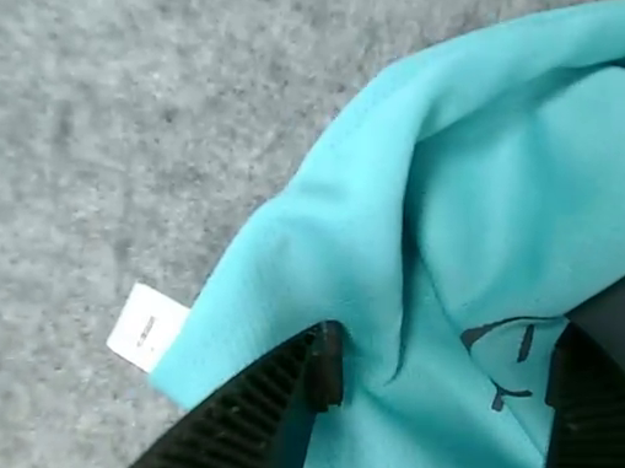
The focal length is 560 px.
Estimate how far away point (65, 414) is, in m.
0.135
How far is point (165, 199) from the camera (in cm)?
12.3
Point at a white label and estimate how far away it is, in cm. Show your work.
Location: (147, 323)
Edge pixels: (128, 360), (163, 295)
Size in the image = √((163 − 128)² + (360 − 295)²) = 74 px
Actual size ≈ 1.8 cm
Distance from the camera = focal length × actual size ÷ size in the image = 560 × 1.8 ÷ 74 = 13.6 cm
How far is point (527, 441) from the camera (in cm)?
12.9
